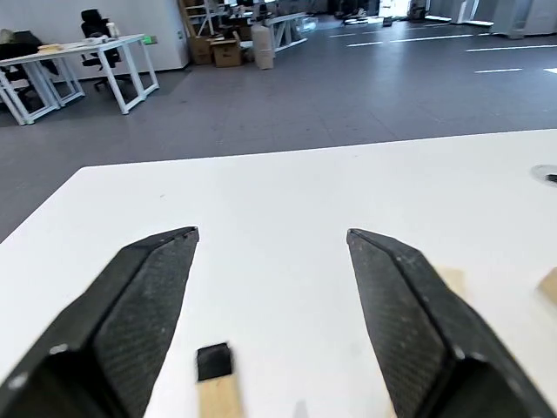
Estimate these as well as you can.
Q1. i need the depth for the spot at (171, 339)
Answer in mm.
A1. roughly 76 mm

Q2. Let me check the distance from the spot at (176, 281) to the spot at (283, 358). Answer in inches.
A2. roughly 5.5 in

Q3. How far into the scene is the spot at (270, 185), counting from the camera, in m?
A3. roughly 0.365 m

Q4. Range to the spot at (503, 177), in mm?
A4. roughly 330 mm

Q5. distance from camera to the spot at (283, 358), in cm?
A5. roughly 18.9 cm

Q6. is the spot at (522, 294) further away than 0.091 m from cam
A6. yes

